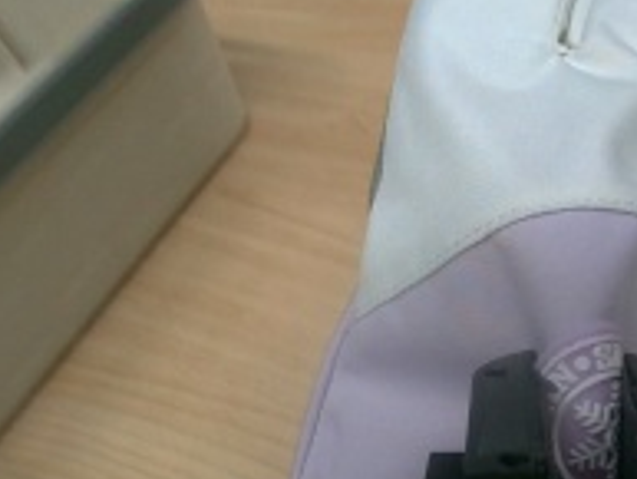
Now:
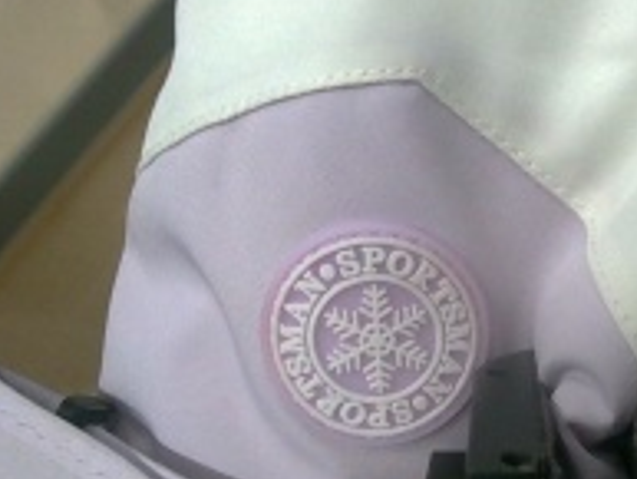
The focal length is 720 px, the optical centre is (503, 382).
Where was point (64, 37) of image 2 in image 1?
out of view
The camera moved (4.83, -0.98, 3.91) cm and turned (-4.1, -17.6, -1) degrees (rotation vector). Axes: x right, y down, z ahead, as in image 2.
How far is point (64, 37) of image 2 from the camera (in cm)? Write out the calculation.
Same point in image 1: out of view, so can't triangulate
Depth ≈ 38.1 cm
